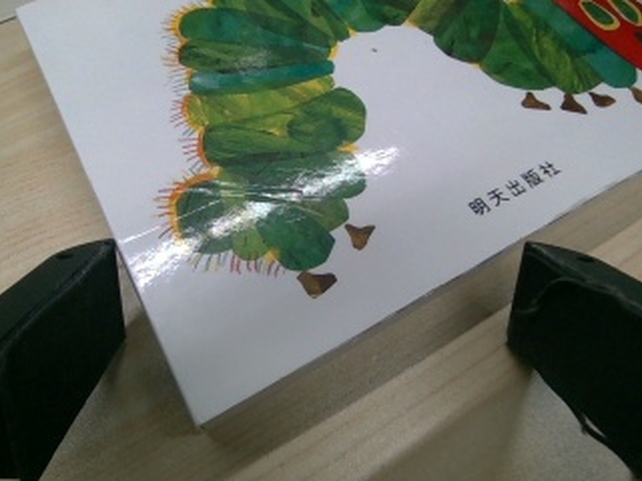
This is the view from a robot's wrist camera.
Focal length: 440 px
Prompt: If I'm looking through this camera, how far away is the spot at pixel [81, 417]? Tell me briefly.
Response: The spot at pixel [81, 417] sits about 0.090 m away.

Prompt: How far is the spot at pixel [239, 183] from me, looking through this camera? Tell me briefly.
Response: Roughly 0.101 m from the viewpoint.

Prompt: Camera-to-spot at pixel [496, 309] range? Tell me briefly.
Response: The spot at pixel [496, 309] sits about 0.109 m away.

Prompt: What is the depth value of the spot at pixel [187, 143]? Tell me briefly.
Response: It's 0.105 m away.

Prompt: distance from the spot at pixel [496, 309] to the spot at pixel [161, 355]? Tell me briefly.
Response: It comes to 0.078 m.

